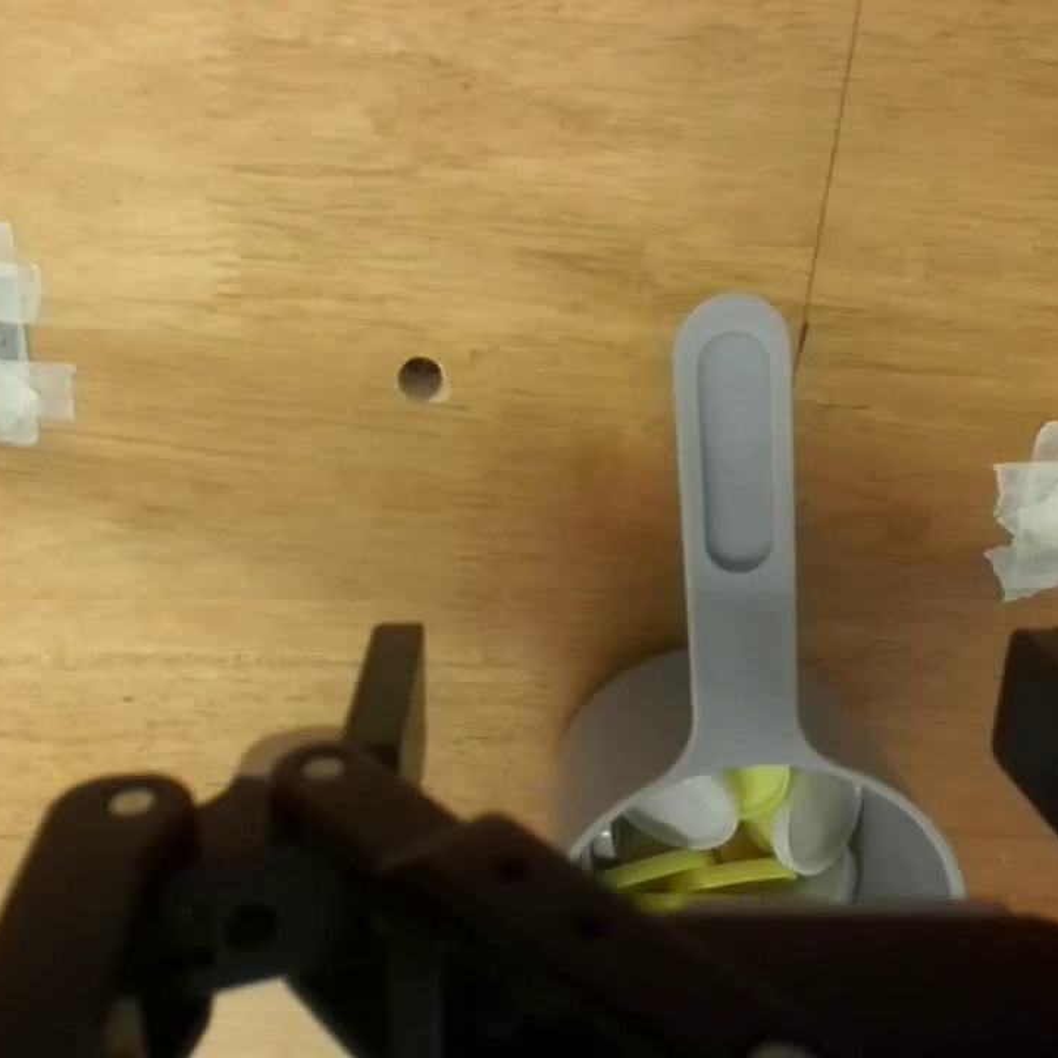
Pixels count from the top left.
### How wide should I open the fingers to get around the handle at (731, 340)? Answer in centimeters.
Edge to edge, the handle at (731, 340) spans 2 cm.

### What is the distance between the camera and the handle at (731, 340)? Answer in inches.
The range from the camera to the handle at (731, 340) is 7 in.

